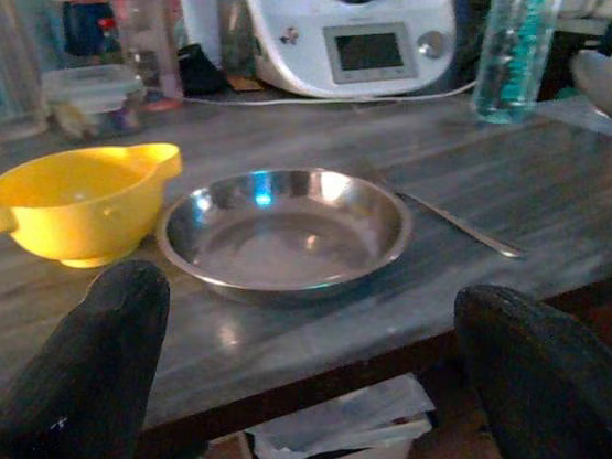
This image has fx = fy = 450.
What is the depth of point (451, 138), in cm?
49.0
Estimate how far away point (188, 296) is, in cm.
26.8
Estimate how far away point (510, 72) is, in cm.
49.8
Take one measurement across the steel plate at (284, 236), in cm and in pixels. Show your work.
True size ≈ 14.9 cm
Edge pixels: (157, 240), (409, 234)
Size in the image = √((409 − 157)² + (240 − 234)²) = 252 px
